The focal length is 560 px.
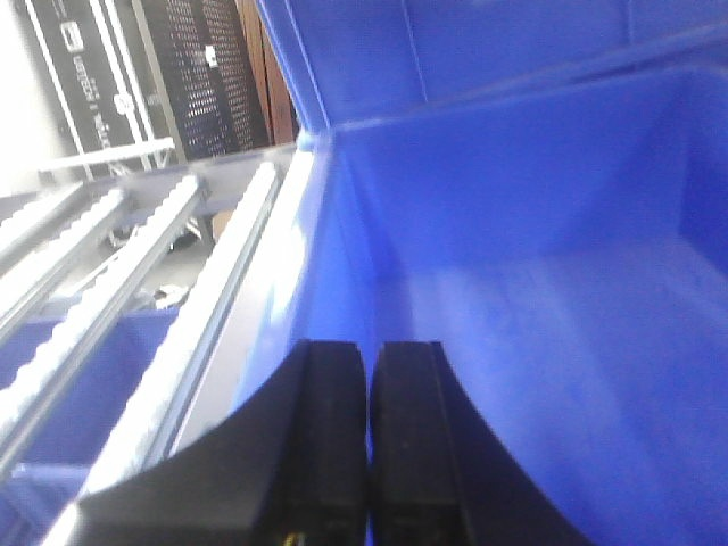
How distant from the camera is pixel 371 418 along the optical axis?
0.095 metres

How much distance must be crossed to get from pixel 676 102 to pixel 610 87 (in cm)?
6.1

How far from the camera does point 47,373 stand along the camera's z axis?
1.961 feet

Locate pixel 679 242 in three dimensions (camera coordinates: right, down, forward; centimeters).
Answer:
(32.1, -0.5, 55.1)

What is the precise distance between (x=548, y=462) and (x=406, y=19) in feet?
1.247

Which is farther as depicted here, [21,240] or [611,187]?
[21,240]

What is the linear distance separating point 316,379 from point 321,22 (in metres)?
0.465

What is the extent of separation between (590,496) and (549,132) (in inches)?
12.54

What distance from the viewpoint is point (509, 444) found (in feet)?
1.268

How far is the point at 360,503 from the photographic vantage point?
3.03 inches

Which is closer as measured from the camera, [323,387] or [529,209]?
[323,387]

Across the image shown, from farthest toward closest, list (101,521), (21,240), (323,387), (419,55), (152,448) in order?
(21,240) → (419,55) → (152,448) → (323,387) → (101,521)

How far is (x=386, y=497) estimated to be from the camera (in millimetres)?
73

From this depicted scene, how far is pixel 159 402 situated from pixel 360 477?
488mm

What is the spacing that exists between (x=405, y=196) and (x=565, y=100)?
0.554ft

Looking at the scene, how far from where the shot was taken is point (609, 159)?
53.3 centimetres

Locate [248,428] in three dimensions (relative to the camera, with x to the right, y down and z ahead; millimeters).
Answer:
(-15, 27, 84)

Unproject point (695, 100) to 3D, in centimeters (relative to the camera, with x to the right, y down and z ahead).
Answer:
(30.3, -12.9, 49.7)

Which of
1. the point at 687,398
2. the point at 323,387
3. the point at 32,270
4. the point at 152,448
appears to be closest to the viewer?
the point at 323,387

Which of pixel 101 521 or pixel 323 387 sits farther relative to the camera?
pixel 323 387

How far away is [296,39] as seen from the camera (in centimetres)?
51.5

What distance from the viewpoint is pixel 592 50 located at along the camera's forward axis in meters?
0.524

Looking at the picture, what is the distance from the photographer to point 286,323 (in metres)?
0.264
